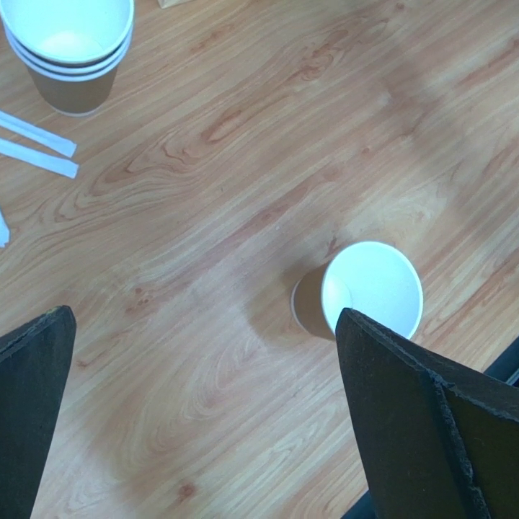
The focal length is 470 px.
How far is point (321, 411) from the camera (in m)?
0.440
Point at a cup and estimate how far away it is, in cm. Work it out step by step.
Position in the image: (365, 282)
Opposite edges: (291, 291), (421, 289)
Size in the image = sqrt((421 - 291)^2 + (291 - 289)^2) = 130 px
Actual size: about 11.2 cm
Depth = focal length * actual size / size in the image = 470 * 11.2 / 130 = 40.5 cm
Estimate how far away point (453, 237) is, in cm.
50.0
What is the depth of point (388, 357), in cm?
10.9
